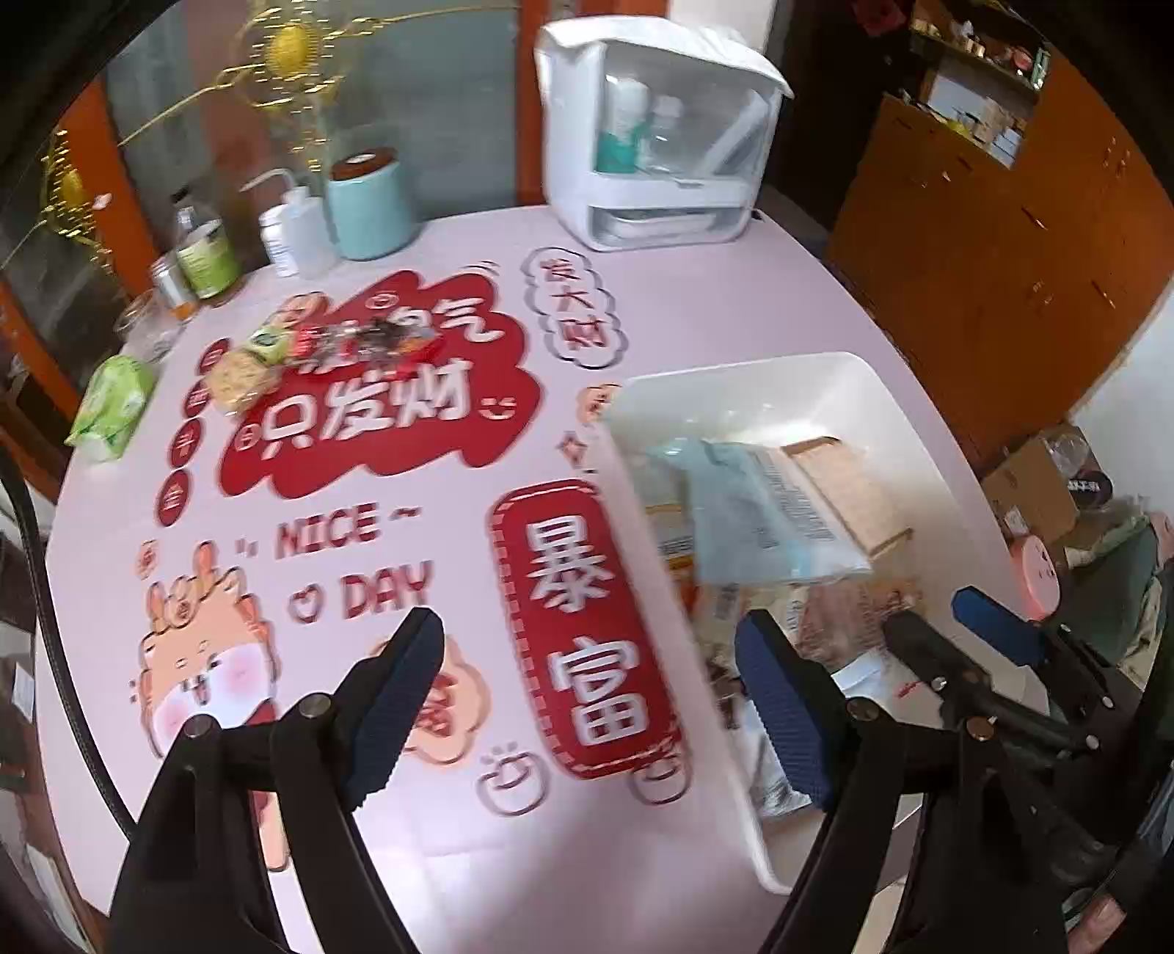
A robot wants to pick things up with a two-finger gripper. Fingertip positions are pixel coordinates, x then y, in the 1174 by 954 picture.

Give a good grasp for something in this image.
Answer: [[338, 374], [361, 324]]

